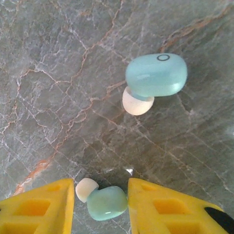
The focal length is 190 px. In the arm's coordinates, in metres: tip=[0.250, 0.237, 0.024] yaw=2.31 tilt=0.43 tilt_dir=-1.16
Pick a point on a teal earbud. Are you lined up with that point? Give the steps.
Teal earbud: pixel (108, 203)
Where the gripper would land: (107, 177)
Error right in the picture ≈ 0.004 m
Error up in the picture ≈ -0.008 m
Picture right, in the arm's axes = (cos(yaw), sin(yaw)) = (cos(2.31), sin(2.31)) = (-0.674, 0.739)
Picture up, in the arm's axes = (-sin(yaw), cos(yaw)) = (-0.739, -0.674)
Move = error right · picture right + error up · picture up = 0.004 · (-0.674, 0.739) + (-0.008) · (-0.739, -0.674) = (0.003, 0.008) m
Target = tip + move = (0.250, 0.237) + (0.003, 0.008) = (0.253, 0.245) m
Length of the move = √(0.003² + 0.008²) = 0.009 m
Lined up (within 0.02 m)? 0.009 < 0.02, so yes
